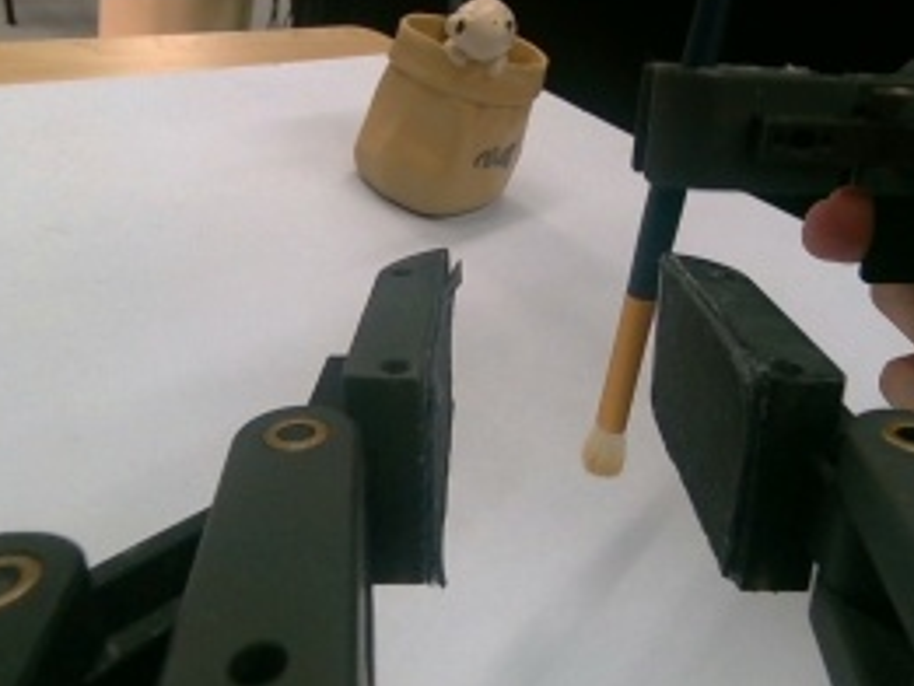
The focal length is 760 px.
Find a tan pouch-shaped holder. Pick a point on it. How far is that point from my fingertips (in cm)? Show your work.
Where the fingertips would meet: pixel (546, 321), depth: about 11.2 cm
Tan pouch-shaped holder: pixel (439, 138), depth: about 34.5 cm
Forward = object depth - fingertip depth = 34.5 - 11.2 = 23.3 cm
Right of the fingertips: about -2.8 cm
Down from the fingertips: about -7.9 cm
Straight-line distance = sqrt(forward^2 + right^2 + down^2) = sqrt(23.3^2 + (-2.8)^2 + (-7.9)^2) = 24.8 cm
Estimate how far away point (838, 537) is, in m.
0.072
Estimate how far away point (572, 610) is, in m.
0.207
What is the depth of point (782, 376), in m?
0.075
